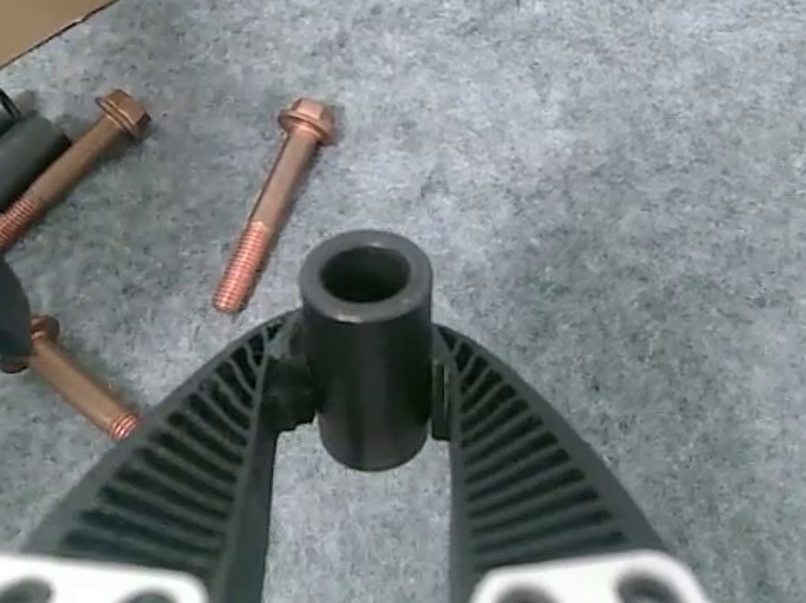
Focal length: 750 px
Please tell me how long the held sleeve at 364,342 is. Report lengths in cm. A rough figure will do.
4 cm or so.
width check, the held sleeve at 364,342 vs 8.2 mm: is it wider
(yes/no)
yes
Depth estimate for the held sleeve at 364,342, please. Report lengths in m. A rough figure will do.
Approximately 0.11 m.
